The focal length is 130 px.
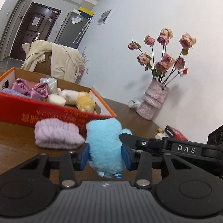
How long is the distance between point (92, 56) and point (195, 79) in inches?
61.96

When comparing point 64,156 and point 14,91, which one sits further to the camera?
point 14,91

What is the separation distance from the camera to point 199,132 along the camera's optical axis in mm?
555

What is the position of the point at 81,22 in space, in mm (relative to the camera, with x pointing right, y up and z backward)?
(-665, 2015, -2331)

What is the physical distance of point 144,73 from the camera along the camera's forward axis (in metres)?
0.963

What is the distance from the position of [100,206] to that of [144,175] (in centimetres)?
3.3

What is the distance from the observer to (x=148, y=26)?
97.5cm

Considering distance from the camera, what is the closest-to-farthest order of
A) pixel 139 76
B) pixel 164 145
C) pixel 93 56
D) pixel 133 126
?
1. pixel 164 145
2. pixel 133 126
3. pixel 139 76
4. pixel 93 56

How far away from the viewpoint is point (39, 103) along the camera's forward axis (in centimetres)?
23.0

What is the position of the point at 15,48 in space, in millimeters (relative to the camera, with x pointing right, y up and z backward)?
(-3198, 2152, -3008)

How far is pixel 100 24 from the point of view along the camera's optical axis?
1.905m

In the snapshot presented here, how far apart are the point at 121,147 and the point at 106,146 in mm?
17

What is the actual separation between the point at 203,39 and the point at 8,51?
475.6 cm

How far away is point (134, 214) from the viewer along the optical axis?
0.037 metres

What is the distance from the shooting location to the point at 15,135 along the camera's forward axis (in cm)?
20.1

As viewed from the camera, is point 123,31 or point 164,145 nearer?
point 164,145

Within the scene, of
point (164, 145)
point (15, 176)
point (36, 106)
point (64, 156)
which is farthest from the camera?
point (36, 106)

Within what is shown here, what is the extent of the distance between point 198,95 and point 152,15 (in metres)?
0.932

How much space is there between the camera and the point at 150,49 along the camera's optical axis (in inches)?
36.60

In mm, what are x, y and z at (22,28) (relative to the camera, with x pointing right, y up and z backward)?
(-2898, 2795, -2785)

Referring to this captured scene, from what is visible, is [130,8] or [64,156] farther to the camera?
[130,8]

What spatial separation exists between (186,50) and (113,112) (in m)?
0.479

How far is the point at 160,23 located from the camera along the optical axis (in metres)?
0.864
